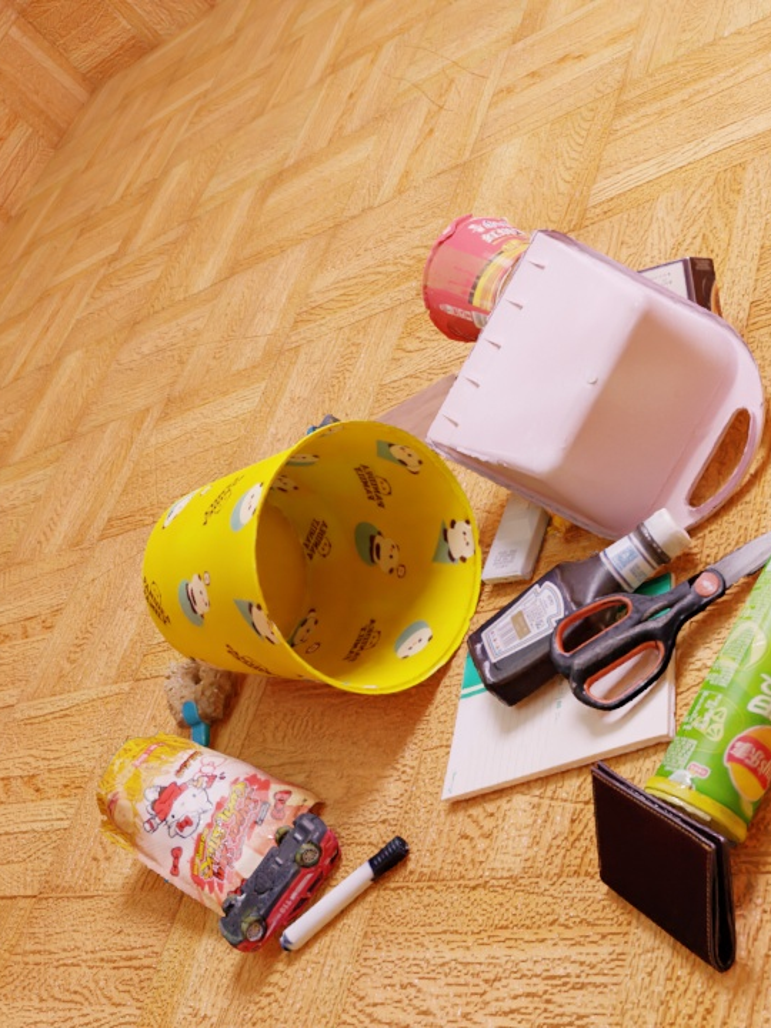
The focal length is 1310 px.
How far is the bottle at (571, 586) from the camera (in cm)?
102.9
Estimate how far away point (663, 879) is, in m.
0.82
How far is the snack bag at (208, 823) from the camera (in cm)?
116.2
